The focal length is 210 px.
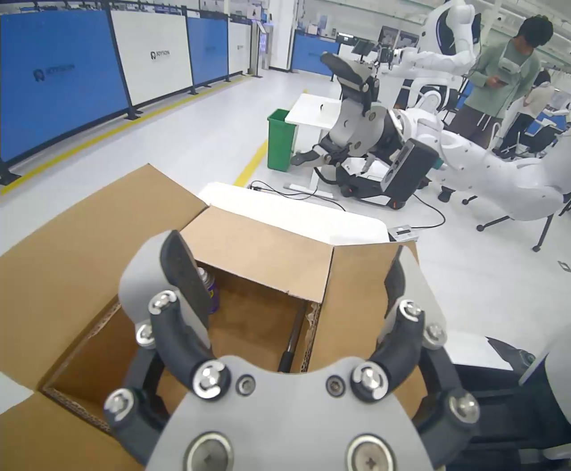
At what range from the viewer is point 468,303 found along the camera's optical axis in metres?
1.32

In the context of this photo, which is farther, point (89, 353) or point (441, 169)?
point (441, 169)

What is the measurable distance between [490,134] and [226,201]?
2284 millimetres

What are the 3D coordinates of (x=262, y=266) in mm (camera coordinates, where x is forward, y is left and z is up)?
(293, 40, -43)

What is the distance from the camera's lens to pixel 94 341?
22.1 centimetres

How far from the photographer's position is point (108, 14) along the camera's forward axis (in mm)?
1804

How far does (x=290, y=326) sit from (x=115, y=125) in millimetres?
3098

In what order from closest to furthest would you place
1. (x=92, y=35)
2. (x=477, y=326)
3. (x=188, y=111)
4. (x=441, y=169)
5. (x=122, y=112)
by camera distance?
(x=441, y=169), (x=477, y=326), (x=92, y=35), (x=122, y=112), (x=188, y=111)

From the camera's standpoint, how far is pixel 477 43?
1.13 metres

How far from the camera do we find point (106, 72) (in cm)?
200.2

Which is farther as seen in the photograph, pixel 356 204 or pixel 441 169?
pixel 356 204

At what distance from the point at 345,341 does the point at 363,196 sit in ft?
5.84

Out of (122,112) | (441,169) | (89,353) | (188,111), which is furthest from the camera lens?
(188,111)

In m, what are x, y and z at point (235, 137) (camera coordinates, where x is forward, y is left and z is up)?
(2.548, 0.686, 1.191)

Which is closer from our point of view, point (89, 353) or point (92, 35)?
point (89, 353)

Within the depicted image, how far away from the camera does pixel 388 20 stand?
219.88 inches

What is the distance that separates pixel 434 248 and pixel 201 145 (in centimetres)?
243.3

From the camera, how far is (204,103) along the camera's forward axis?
3278 mm

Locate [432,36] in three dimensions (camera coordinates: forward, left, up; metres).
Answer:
(1.250, -0.902, 1.287)

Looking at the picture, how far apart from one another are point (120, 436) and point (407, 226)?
1.87m

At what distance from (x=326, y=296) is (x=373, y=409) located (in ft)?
0.72

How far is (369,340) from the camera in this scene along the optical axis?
232mm

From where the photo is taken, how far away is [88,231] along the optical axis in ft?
0.83
